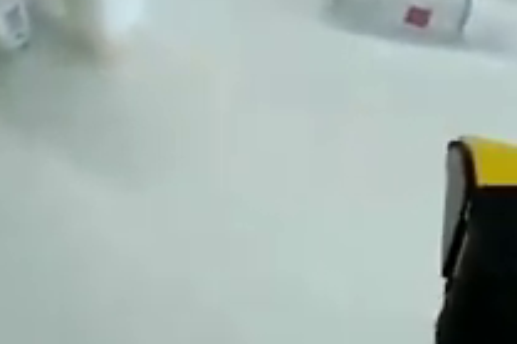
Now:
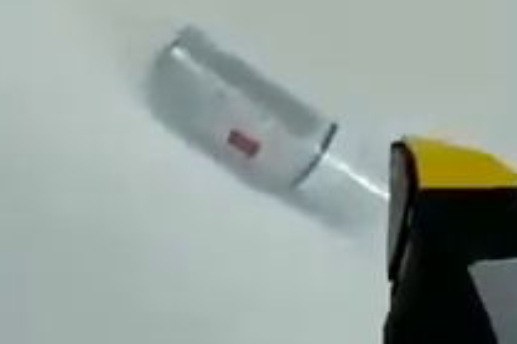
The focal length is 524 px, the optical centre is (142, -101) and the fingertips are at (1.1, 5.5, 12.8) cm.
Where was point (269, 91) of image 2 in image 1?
out of view
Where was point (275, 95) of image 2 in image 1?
out of view
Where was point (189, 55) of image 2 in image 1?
out of view
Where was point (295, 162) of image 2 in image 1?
[455, 15]
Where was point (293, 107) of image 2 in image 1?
out of view
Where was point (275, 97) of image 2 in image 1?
out of view
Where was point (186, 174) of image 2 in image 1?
[384, 53]
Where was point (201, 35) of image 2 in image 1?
out of view
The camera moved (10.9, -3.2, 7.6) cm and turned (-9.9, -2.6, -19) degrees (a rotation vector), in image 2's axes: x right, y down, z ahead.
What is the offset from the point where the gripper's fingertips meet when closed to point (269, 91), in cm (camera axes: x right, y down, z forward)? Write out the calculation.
Match in image 1: out of view, so can't triangulate
Depth by eye ≈ 21.1 cm
Right of the camera ≈ 5.5 cm
Down from the camera ≈ 8.3 cm
From the fingertips = (right, down, depth) − fingertips = (5.5, 8.3, 21.1) − (1.1, 5.5, 12.8) = (4.4, 2.8, 8.3) cm
Would closing now pinch that exact spot? no
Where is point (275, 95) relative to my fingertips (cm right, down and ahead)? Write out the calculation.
Match in image 1: out of view, so can't triangulate
Depth by eye ≈ 21.0 cm
Right of the camera ≈ 5.8 cm
Down from the camera ≈ 8.4 cm
From the fingertips = (right, down, depth) − fingertips = (5.8, 8.4, 21.0) − (1.1, 5.5, 12.8) = (4.7, 2.9, 8.2) cm
Would closing now pinch that exact spot? no
